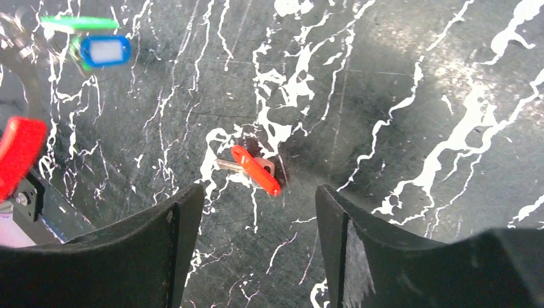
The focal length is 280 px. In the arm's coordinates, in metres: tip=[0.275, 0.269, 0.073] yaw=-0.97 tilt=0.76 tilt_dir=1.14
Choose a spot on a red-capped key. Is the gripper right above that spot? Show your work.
Red-capped key: at (255, 169)
Going straight down, the gripper lands at: (295, 163)
Error right in the picture ≈ -0.026 m
Error up in the picture ≈ -0.004 m
Picture right, in the arm's axes = (cos(yaw), sin(yaw)) = (cos(-0.97), sin(-0.97)) = (0.565, -0.825)
Picture up, in the arm's axes = (-sin(yaw), cos(yaw)) = (0.825, 0.565)
Move = error right × picture right + error up × picture up = -0.026 × (0.565, -0.825) + (-0.004) × (0.825, 0.565) = (-0.018, 0.019) m
Goal = tip + move = (0.275, 0.269) + (-0.018, 0.019) = (0.257, 0.288) m
Length of the move = √((-0.018)² + 0.019²) = 0.026 m
Lined up (within 0.02 m)? 0.026 ≥ 0.02, so no
